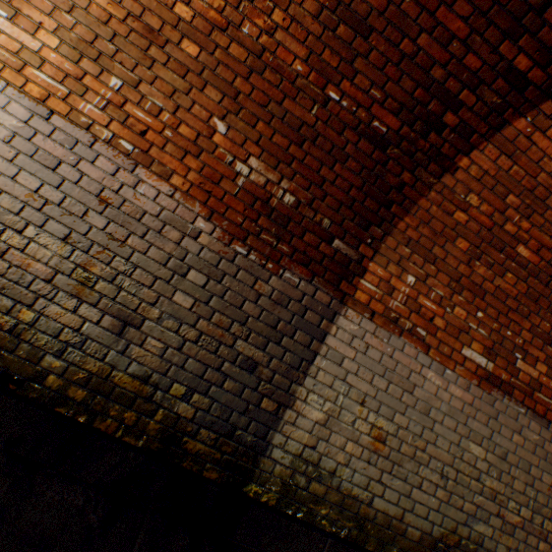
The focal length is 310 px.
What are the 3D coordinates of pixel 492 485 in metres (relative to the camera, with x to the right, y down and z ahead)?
(1.94, 1.88, 2.79)

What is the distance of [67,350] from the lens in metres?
2.02

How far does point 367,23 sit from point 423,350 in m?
2.68

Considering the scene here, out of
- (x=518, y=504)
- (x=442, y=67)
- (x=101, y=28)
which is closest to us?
(x=101, y=28)

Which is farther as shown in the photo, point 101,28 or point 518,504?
point 518,504

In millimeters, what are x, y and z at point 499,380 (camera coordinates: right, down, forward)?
(2112, 988, 2951)

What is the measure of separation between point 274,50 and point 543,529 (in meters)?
4.82

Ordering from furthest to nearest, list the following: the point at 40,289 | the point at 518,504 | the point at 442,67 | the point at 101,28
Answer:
the point at 518,504 > the point at 442,67 > the point at 101,28 > the point at 40,289

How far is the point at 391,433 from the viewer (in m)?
2.58

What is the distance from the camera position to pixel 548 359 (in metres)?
3.12

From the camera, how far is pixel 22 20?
7.20ft

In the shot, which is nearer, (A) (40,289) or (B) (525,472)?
(A) (40,289)

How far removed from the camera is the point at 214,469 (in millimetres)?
2166

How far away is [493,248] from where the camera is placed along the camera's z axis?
2947mm

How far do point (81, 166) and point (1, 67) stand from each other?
2.65ft

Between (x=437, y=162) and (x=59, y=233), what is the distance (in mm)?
2997

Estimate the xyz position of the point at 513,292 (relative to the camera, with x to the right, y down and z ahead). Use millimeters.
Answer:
(2298, 164, 3031)

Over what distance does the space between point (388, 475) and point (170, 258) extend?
95.3 inches

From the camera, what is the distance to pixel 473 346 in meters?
2.91

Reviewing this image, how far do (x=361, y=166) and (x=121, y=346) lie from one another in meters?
2.33

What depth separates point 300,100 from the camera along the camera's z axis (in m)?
2.56

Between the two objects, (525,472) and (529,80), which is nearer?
(529,80)

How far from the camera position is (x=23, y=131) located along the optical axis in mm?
2125
